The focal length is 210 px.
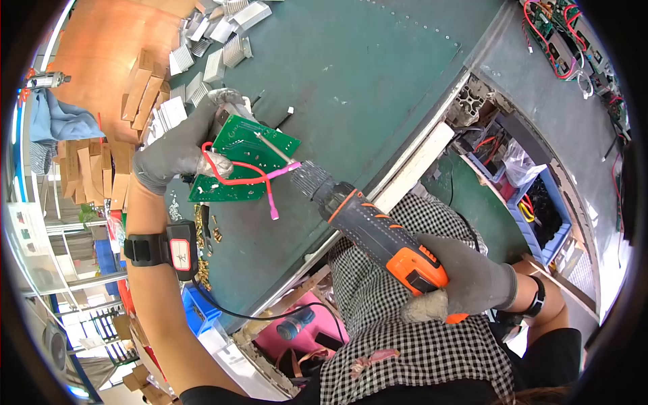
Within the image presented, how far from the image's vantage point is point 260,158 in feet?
0.86

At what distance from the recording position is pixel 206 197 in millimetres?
236

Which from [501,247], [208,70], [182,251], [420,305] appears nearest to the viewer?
[420,305]

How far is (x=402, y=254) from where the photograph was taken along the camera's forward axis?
15.7 cm

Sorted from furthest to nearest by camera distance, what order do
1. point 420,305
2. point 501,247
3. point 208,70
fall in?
point 501,247, point 208,70, point 420,305

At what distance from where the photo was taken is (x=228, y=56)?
33.9cm

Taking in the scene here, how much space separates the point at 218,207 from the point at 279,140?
0.21m

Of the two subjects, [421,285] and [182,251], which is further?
[182,251]

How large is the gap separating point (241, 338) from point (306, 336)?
47.7cm

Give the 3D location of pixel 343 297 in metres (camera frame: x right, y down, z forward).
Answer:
(0.055, 0.254, 0.465)

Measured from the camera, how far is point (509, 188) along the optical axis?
470 millimetres

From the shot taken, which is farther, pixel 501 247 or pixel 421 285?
pixel 501 247

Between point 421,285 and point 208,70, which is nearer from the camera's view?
point 421,285

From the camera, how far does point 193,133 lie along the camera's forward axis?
195mm

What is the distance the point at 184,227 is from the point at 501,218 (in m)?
1.15

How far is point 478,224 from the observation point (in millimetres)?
786

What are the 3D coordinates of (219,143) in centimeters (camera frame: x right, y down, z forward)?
(-10.5, -5.3, 19.5)

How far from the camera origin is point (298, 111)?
307mm

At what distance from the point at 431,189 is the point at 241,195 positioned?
2.856 ft

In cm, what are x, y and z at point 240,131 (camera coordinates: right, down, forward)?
(-8.6, -6.7, 20.5)

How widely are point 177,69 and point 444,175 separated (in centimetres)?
113.7

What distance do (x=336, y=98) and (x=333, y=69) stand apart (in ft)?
0.18

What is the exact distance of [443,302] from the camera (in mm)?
126
